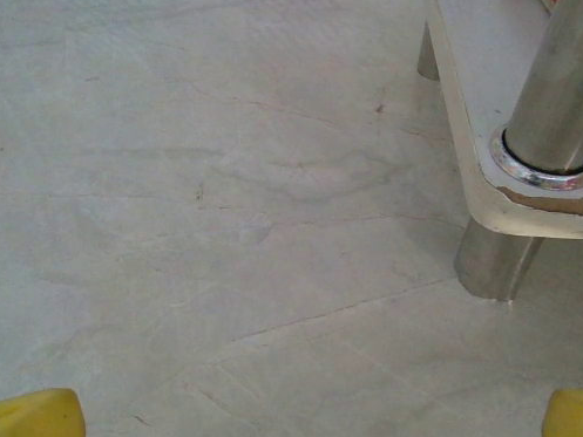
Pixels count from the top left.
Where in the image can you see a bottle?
I don't see the bottle anywhere in the frame.
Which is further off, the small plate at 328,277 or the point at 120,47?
I don't see any small plate in this image.
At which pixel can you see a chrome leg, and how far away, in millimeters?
567,76, 110 mm
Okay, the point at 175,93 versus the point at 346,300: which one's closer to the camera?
the point at 346,300
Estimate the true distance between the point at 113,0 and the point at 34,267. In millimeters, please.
271 mm
